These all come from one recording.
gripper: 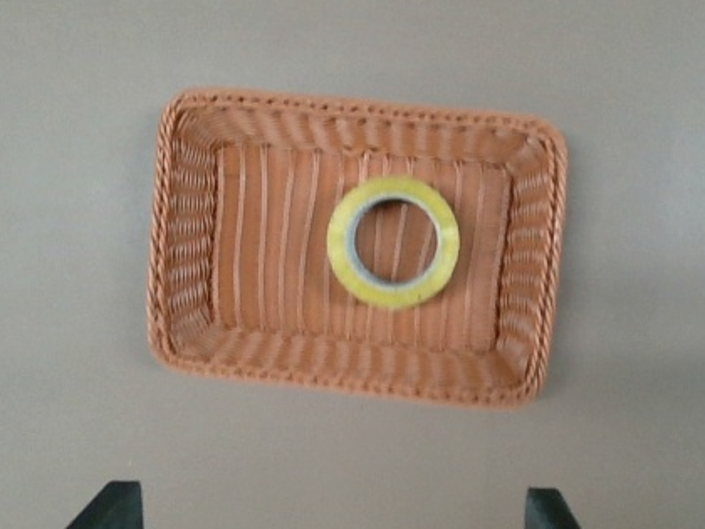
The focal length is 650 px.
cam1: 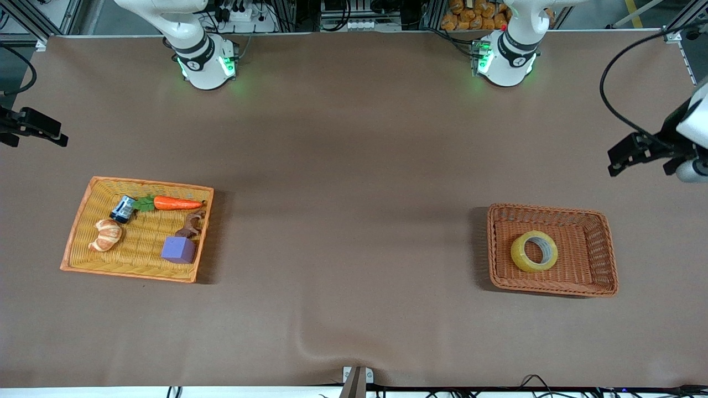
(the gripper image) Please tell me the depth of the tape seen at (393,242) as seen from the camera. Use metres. ~0.604 meters
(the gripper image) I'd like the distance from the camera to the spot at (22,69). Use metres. ~0.634 meters
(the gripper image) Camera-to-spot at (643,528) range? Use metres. ~0.592 meters
